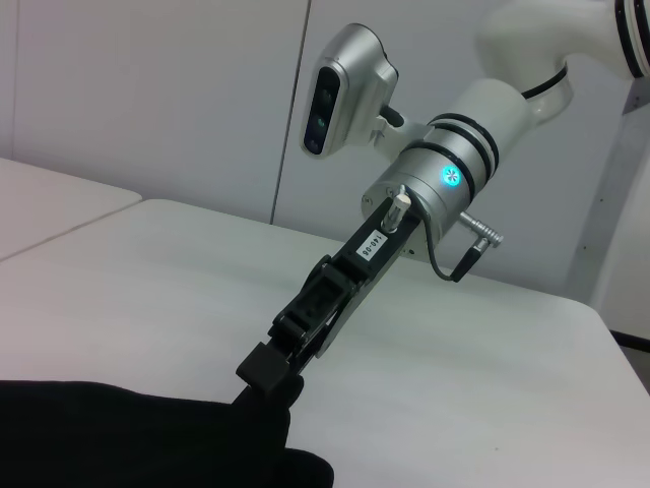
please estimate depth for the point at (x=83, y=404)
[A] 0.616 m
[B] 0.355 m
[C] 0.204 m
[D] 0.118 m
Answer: [B] 0.355 m
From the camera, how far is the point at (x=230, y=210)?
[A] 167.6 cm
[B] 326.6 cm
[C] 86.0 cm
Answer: [C] 86.0 cm
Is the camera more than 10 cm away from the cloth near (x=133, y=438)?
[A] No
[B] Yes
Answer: [B] Yes
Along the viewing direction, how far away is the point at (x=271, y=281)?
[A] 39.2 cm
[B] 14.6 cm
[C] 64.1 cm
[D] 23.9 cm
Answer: [C] 64.1 cm
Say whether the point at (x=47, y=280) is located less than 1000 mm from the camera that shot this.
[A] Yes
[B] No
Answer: [A] Yes
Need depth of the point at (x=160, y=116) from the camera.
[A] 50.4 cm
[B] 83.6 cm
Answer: [B] 83.6 cm
